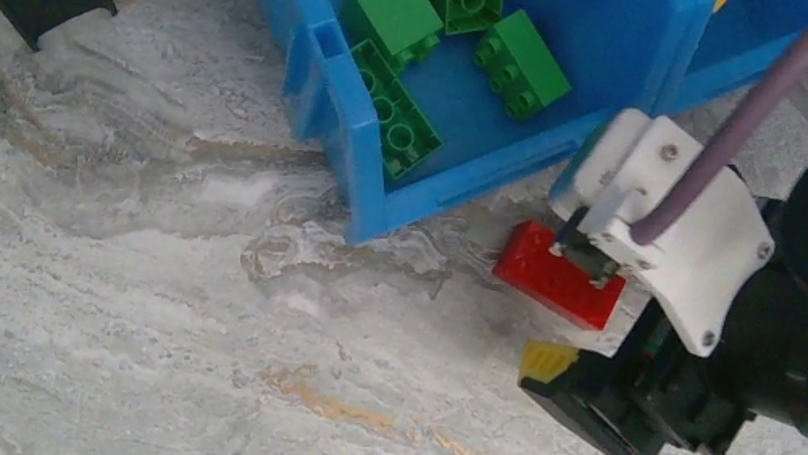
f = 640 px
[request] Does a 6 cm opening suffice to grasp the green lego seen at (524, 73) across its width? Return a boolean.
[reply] True
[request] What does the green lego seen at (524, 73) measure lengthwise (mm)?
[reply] It's 48 mm long.
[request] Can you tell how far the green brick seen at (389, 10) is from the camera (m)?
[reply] Roughly 0.301 m from the viewpoint.
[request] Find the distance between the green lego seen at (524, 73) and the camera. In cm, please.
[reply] I'd estimate 31.5 cm.
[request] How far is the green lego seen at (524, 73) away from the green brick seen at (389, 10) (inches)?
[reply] Estimated: 2.9 in.
